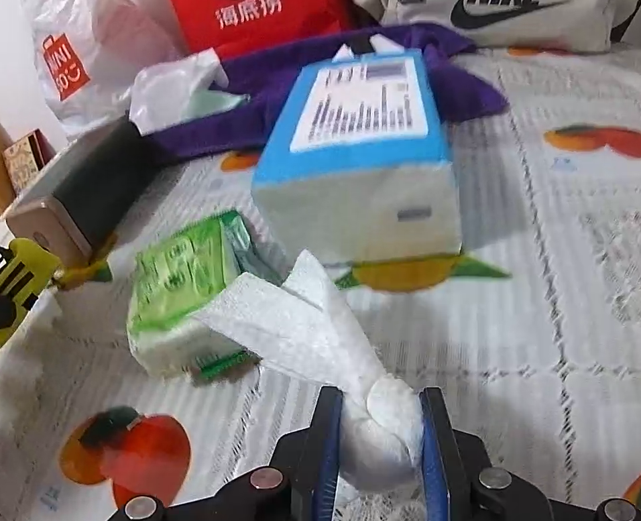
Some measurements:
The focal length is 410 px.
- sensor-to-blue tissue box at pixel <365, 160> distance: 16.8 centimeters
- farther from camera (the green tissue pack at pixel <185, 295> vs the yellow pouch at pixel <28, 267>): the yellow pouch
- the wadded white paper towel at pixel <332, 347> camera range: 12.0 centimeters
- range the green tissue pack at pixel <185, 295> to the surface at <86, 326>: 11.4 centimeters
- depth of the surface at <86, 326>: 23.3 centimeters
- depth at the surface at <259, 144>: 33.0 centimeters
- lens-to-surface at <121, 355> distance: 20.5 centimeters
